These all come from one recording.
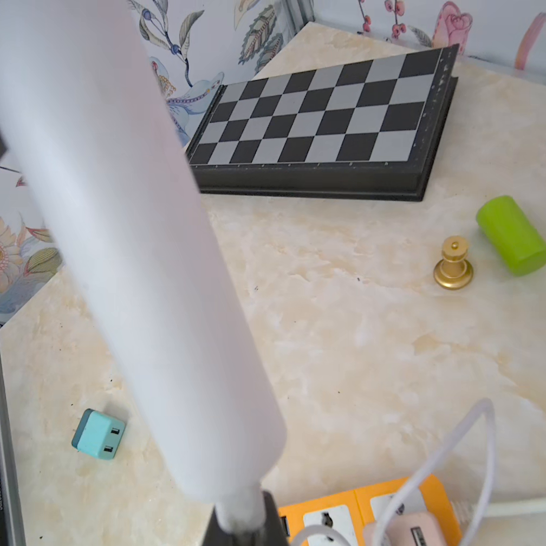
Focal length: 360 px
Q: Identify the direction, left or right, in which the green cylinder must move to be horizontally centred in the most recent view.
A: left
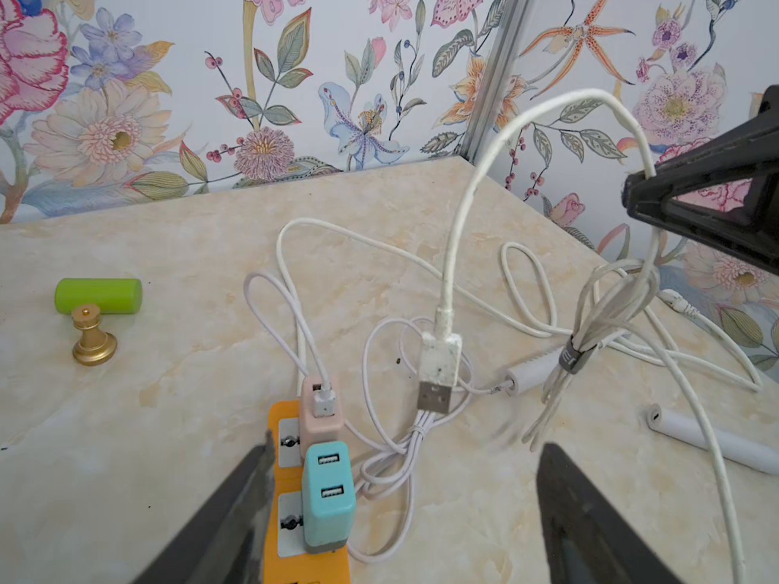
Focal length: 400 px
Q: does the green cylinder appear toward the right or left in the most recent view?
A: left
